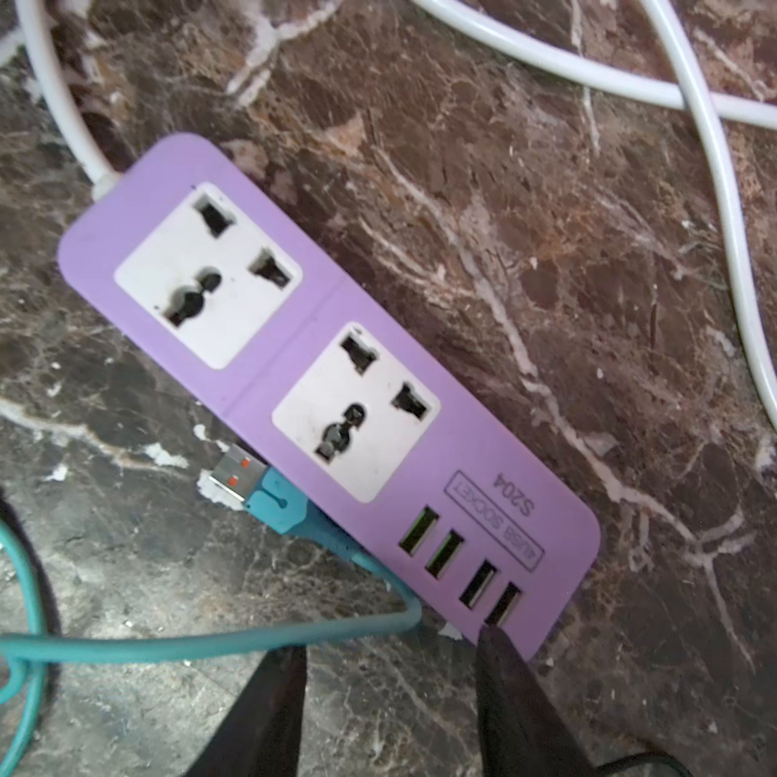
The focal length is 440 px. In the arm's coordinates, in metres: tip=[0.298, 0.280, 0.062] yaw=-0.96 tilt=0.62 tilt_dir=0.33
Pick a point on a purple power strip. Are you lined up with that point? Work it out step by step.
Purple power strip: at (322, 309)
Spot straight below the gripper: (360, 585)
Gap right in the image ≈ -0.016 m
Gap up in the image ≈ 0.075 m
Image right, in the arm's axes = (cos(yaw), sin(yaw)) = (cos(-0.96), sin(-0.96)) = (0.574, -0.819)
Image up, in the arm's axes = (-sin(yaw), cos(yaw)) = (0.819, 0.574)
Move = gap right × image right + gap up × image up = -0.016 × (0.574, -0.819) + 0.075 × (0.819, 0.574) = (0.052, 0.056) m
Goal = tip + move = (0.298, 0.280) + (0.052, 0.056) = (0.350, 0.336) m
Length of the move = √(0.052² + 0.056²) = 0.076 m
Lined up (within 0.02 m)? 0.076 ≥ 0.02, so no
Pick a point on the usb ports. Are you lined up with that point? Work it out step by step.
Usb ports: at (445, 555)
Spot straight below the gripper: (360, 585)
Gap right in the image ≈ 0.019 m
Gap up in the image ≈ 0.013 m
Image right, in the arm's axes = (cos(yaw), sin(yaw)) = (cos(-0.96), sin(-0.96)) = (0.574, -0.819)
Image up, in the arm's axes = (-sin(yaw), cos(yaw)) = (0.819, 0.574)
Move = gap right × image right + gap up × image up = 0.019 × (0.574, -0.819) + 0.013 × (0.819, 0.574) = (0.022, -0.008) m
Goal = tip + move = (0.298, 0.280) + (0.022, -0.008) = (0.320, 0.272) m
Length of the move = √(0.022² + (-0.008)²) = 0.023 m
Lined up (within 0.02 m)? 0.023 ≥ 0.02, so no
